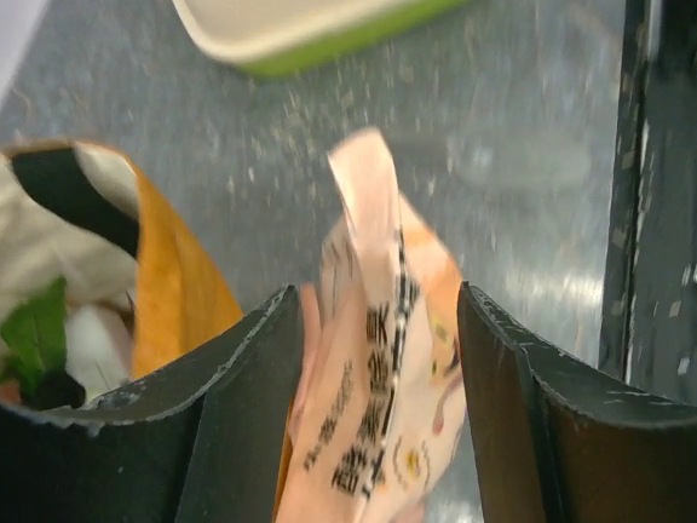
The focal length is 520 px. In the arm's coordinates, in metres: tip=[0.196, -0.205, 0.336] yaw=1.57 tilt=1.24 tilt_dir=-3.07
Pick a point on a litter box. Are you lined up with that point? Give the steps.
Litter box: pixel (284, 3)
Spot straight below the gripper: (444, 370)
Error right in the picture ≈ -0.126 m
Error up in the picture ≈ 0.319 m
Picture right, in the arm's axes = (cos(yaw), sin(yaw)) = (cos(1.57), sin(1.57)) = (0.001, 1.000)
Picture up, in the arm's axes = (-sin(yaw), cos(yaw)) = (-1.000, 0.001)
Move = error right · picture right + error up · picture up = -0.126 · (0.001, 1.000) + 0.319 · (-1.000, 0.001) = (-0.319, -0.126) m
Goal = tip + move = (0.196, -0.205) + (-0.319, -0.126) = (-0.123, -0.331) m
Distance to move = √((-0.319)² + (-0.126)²) = 0.343 m
Lined up (within 0.02 m)? 0.343 ≥ 0.02, so no
